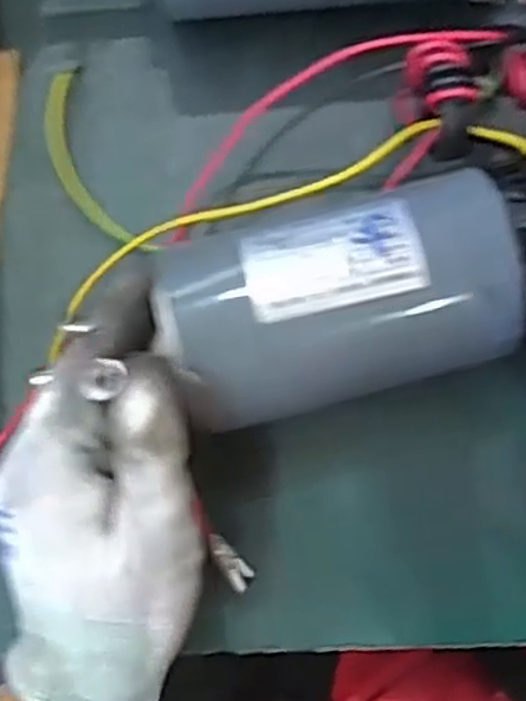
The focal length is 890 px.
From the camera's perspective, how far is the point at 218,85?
40.2 centimetres

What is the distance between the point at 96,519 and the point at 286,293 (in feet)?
0.34

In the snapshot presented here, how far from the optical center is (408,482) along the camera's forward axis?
38.5 centimetres

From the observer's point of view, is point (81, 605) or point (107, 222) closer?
point (81, 605)

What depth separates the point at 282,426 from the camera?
38.5 cm

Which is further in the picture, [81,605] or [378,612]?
[378,612]

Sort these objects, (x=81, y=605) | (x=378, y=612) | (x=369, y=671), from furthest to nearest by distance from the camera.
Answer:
(x=369, y=671) → (x=378, y=612) → (x=81, y=605)

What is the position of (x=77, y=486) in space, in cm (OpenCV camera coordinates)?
(-5.8, 4.3, 27.3)

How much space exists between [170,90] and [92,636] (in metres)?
0.24

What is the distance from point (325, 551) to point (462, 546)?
0.06 m

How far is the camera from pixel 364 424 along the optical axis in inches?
15.18

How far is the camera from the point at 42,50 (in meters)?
0.41

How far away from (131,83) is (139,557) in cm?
22.4

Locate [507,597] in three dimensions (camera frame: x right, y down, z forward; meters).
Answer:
(0.106, 0.107, 0.379)

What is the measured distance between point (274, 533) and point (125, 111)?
196 millimetres

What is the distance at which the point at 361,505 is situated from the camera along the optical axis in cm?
38.4

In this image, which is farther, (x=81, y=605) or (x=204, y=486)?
(x=204, y=486)

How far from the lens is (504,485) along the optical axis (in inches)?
15.17

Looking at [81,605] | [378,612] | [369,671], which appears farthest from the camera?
[369,671]

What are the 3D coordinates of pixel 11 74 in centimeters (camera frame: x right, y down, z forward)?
(-11.1, -12.1, 40.8)

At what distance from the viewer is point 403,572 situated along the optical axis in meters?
0.38

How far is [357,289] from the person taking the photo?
32.2cm

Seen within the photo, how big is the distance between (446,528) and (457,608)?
35 mm
